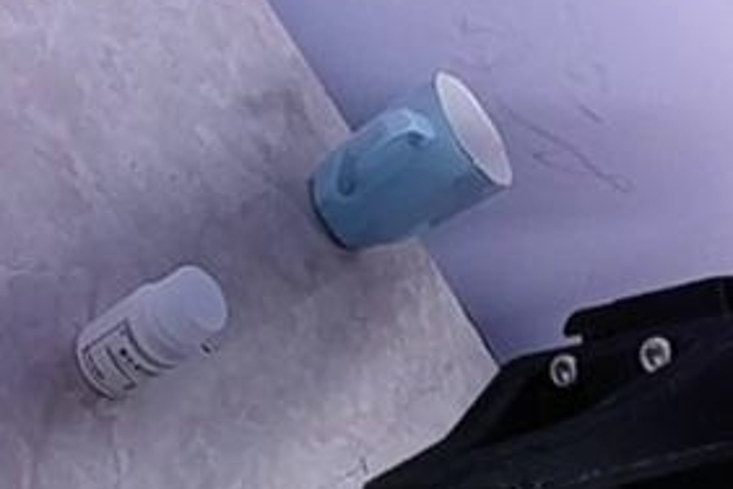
Q1. Looking at the pale blue ceramic mug near (424, 157) and the white bottle near (170, 323), which would be longer if you measured them in real life?
A1. the pale blue ceramic mug

Q2. To reach the pale blue ceramic mug near (424, 157), which way would the white bottle near (170, 323) need to slide across the image, right or left?
A2. right

Q3. To get to the white bottle near (170, 323), does the pale blue ceramic mug near (424, 157) need to travel up or down in the frame?
A3. down

Q4. Would carrying the pale blue ceramic mug near (424, 157) to the white bottle near (170, 323) move it farther from the camera or closer to the camera?
A4. closer

